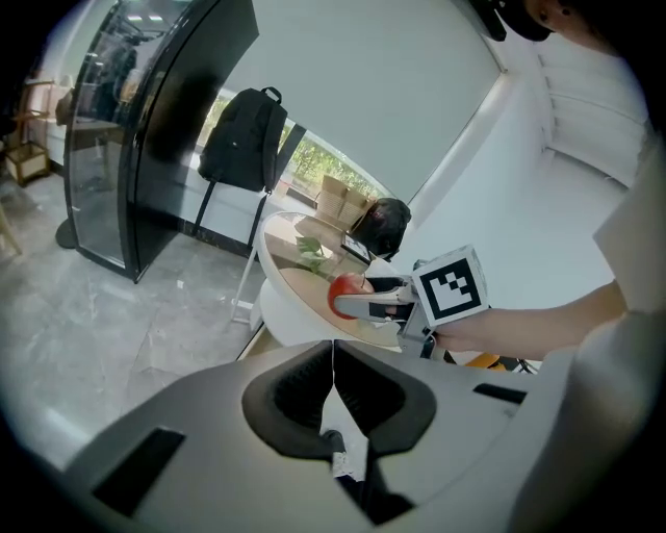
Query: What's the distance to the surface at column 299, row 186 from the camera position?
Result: approximately 106.7cm
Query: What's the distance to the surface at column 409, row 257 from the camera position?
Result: approximately 121.4cm
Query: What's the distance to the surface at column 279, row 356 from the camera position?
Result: approximately 7.6cm
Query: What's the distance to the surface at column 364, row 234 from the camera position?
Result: approximately 100.6cm
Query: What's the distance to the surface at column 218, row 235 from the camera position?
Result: approximately 79.8cm
